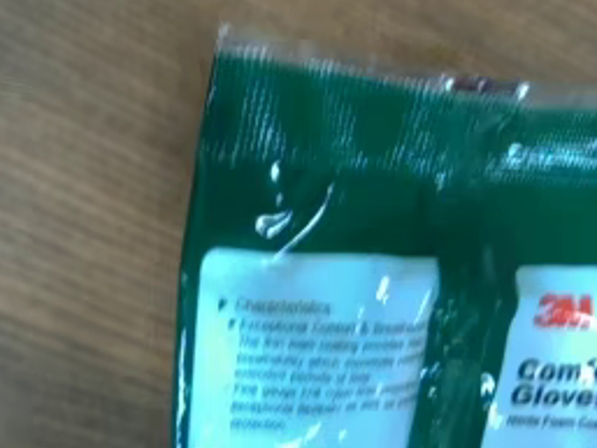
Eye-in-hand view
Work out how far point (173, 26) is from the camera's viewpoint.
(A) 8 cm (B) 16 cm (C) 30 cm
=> B
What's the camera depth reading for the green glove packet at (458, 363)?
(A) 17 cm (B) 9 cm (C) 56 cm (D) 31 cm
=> A
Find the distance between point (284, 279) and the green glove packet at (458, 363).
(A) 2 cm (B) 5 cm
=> B
